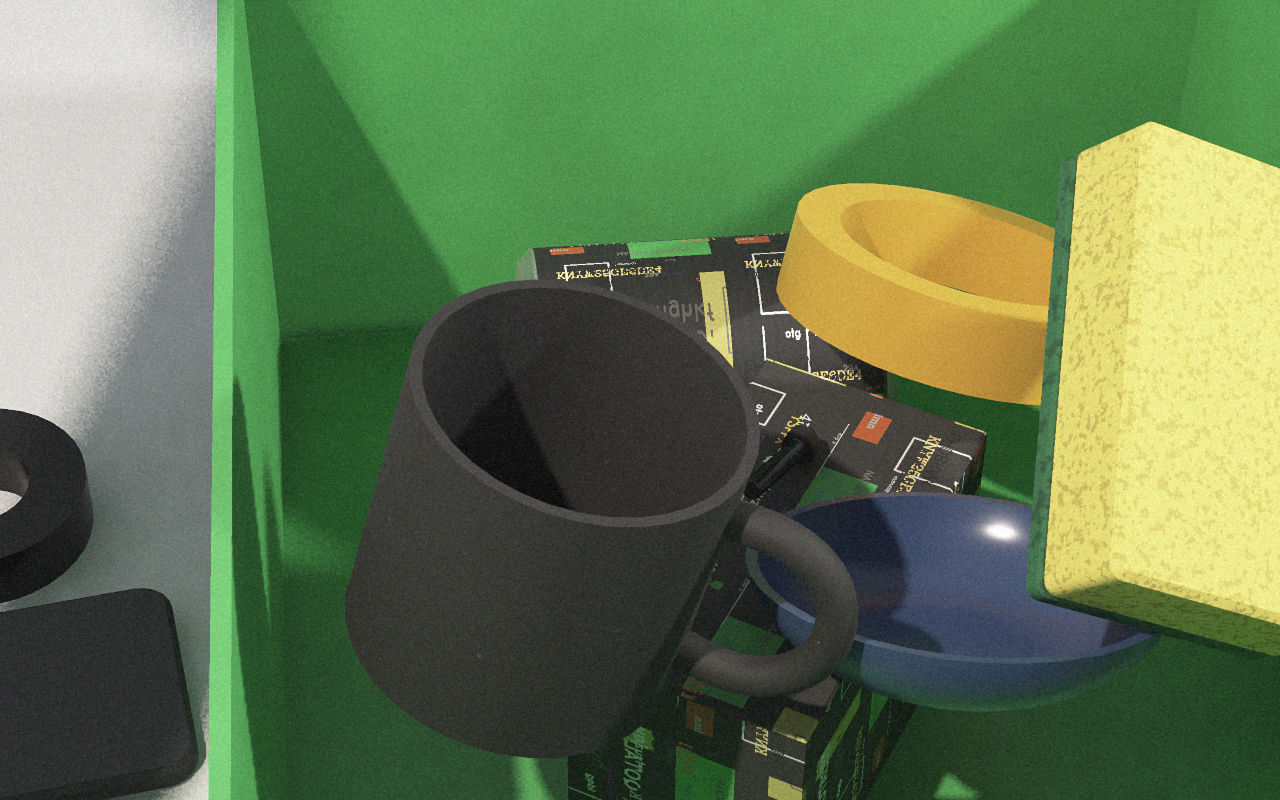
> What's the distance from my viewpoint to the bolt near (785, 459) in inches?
about 30.4 in
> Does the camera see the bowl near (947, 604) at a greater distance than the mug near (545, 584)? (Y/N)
Y
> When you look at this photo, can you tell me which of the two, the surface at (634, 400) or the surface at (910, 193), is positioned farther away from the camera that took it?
the surface at (910, 193)
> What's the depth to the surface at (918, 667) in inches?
about 26.3 in
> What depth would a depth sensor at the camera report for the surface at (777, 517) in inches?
about 25.8 in
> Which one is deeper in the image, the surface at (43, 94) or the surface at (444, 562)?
the surface at (43, 94)
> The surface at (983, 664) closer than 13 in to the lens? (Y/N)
N
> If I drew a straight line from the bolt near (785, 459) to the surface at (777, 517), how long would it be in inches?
about 4.7 in
